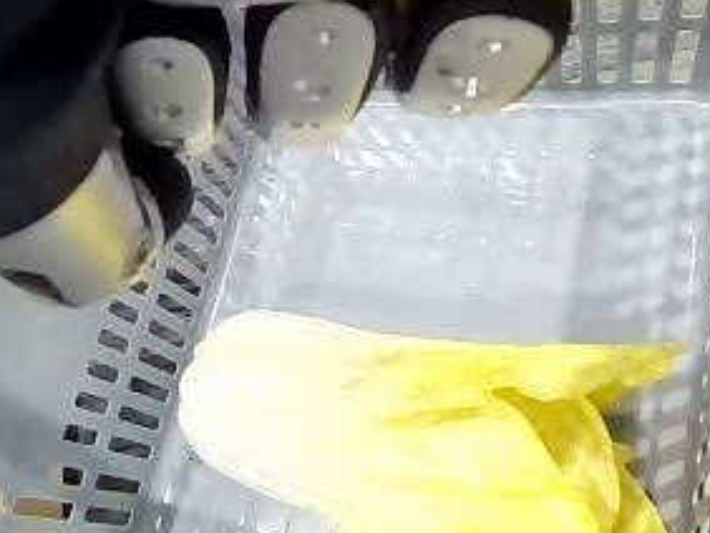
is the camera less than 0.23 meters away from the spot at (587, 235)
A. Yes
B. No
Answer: B
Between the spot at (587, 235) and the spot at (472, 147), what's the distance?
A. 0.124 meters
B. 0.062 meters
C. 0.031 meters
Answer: B
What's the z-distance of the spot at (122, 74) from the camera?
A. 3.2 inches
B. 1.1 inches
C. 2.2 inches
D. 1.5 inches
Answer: A
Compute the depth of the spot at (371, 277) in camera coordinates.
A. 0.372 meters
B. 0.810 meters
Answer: A
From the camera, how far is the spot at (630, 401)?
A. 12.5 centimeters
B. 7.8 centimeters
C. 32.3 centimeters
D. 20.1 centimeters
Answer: C
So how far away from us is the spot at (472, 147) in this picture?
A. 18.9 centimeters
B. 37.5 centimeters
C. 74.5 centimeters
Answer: B
